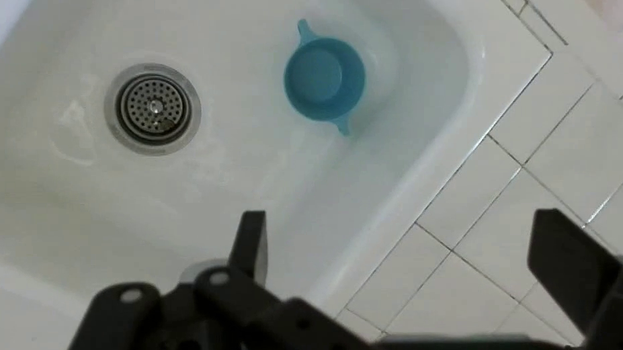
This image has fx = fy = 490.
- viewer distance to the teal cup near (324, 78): 0.617 m
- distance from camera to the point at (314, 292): 0.504 m
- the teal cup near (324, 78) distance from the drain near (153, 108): 0.216 m
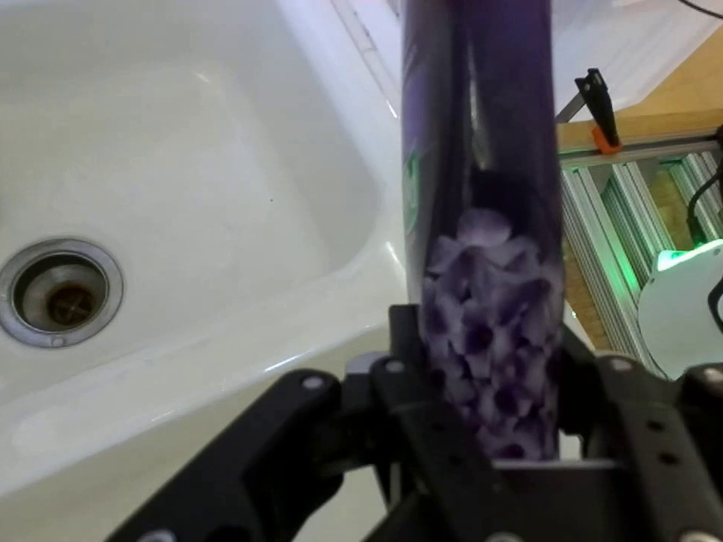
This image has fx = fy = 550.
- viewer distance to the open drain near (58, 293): 0.560 m
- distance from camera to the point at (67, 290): 0.563 m
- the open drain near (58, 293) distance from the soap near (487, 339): 0.547 m
